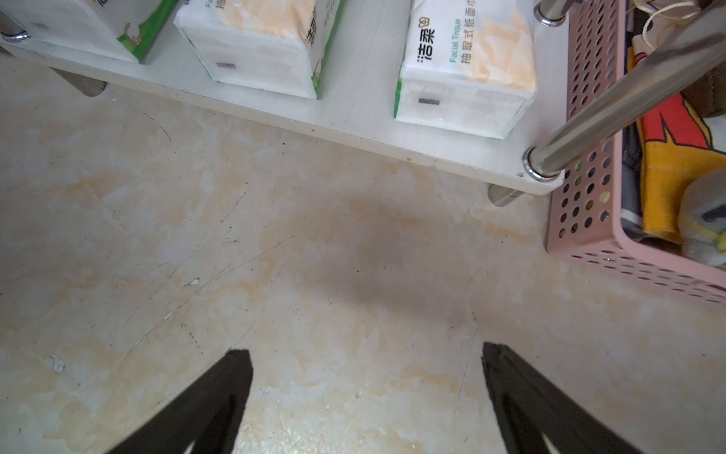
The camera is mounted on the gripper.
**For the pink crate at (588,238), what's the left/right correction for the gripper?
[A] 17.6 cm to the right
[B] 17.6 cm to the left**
[A] 17.6 cm to the right

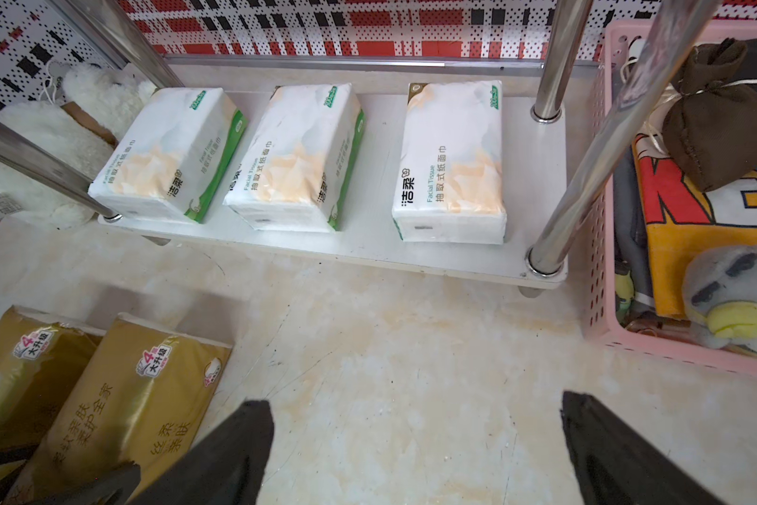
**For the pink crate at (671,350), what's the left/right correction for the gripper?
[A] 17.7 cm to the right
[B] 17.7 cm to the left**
[A] 17.7 cm to the right

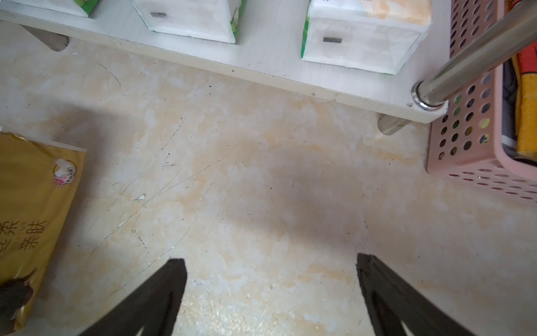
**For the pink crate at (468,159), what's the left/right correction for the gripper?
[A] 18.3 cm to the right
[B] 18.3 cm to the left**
[A] 18.3 cm to the right

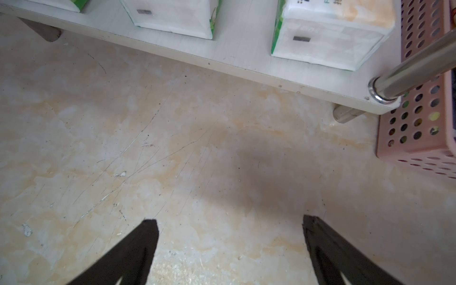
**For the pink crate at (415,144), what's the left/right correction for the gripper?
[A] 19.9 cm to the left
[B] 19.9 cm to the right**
[B] 19.9 cm to the right

